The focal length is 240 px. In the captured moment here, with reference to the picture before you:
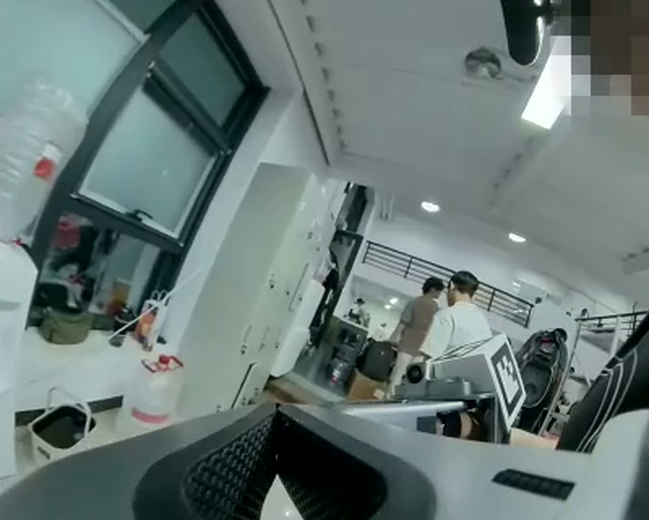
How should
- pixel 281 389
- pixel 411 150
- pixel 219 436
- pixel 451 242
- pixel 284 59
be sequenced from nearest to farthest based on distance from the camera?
pixel 219 436 < pixel 284 59 < pixel 281 389 < pixel 411 150 < pixel 451 242

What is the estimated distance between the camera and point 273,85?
5.952 feet

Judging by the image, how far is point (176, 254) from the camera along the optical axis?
153.2 centimetres

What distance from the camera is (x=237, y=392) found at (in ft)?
4.934

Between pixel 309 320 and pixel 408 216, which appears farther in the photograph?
pixel 408 216

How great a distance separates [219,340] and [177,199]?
98.8cm

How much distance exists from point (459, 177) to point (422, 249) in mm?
5034

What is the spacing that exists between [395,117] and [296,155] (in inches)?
38.97

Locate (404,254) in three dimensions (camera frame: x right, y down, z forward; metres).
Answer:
(2.407, -0.185, 7.411)

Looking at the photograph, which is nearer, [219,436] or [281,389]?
[219,436]

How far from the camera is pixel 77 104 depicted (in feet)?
1.284

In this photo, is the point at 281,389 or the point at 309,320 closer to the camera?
the point at 281,389

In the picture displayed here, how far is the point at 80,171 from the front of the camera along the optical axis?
2.483 feet

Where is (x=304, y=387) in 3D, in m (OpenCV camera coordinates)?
(-0.172, 1.291, 2.292)

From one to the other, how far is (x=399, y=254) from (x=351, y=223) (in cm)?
194.0

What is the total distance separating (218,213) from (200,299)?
24.25 inches

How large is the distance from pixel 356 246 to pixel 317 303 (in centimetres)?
245.1

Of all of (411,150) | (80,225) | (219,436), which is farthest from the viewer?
(411,150)

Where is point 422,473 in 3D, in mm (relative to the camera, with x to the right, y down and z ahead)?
(27, 52, 48)

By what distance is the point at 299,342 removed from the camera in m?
2.448

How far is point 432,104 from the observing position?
186.7cm

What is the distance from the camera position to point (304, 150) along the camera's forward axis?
2.260 m

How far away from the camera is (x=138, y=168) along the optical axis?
3.634 ft
